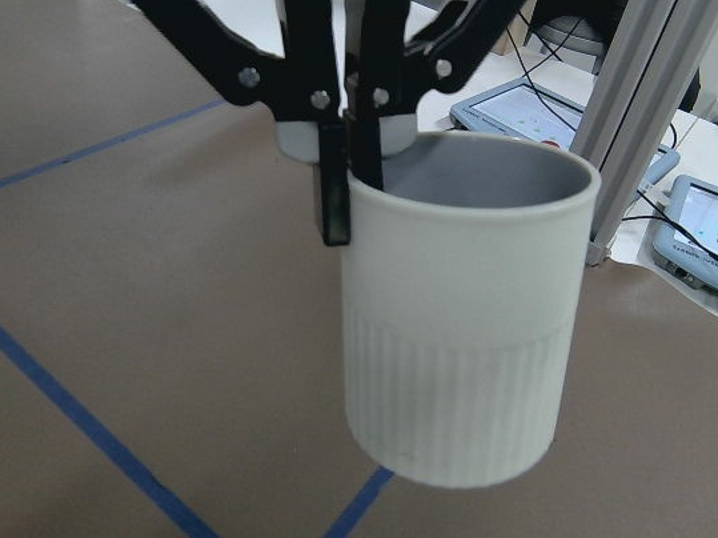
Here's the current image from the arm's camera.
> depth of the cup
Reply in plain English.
Depth: 0.158 m.
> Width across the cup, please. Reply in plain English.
I'd put it at 0.069 m.
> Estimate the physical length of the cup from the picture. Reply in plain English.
0.113 m, roughly.
